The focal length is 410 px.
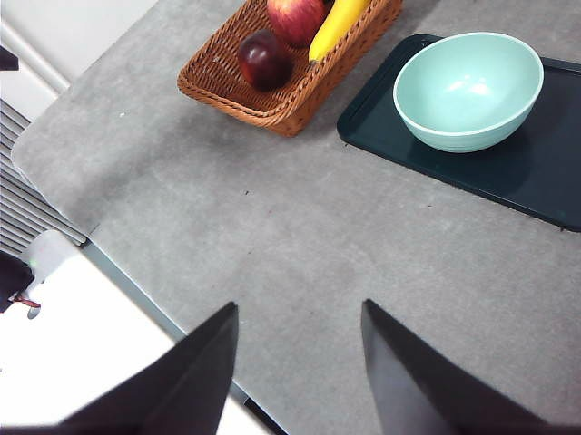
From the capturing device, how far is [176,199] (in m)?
0.492

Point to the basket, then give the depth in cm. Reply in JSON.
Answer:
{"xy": [228, 91], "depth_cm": 54.4}

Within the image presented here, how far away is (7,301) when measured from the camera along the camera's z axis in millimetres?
485

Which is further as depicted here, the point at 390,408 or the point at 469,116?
the point at 469,116

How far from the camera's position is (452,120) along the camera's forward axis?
1.335ft

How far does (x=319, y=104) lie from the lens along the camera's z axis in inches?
18.86

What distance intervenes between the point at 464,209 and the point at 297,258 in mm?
157

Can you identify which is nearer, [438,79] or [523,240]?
[523,240]

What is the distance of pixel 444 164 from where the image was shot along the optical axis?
386 mm

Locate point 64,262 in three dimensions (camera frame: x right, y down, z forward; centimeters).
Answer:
(-28.4, 5.6, 50.2)

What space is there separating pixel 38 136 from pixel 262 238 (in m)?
0.499

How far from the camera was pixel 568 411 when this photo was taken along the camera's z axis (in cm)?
26.4

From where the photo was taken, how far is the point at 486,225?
345 mm

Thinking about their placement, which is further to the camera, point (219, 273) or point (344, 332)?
point (219, 273)

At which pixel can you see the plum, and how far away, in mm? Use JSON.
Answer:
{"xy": [264, 56], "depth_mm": 480}

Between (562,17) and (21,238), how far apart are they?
170.6cm

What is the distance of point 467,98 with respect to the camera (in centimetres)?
40.9

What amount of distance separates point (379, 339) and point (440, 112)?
36.2 cm

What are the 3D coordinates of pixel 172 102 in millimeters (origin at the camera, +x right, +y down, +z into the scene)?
(-183, -166, 598)
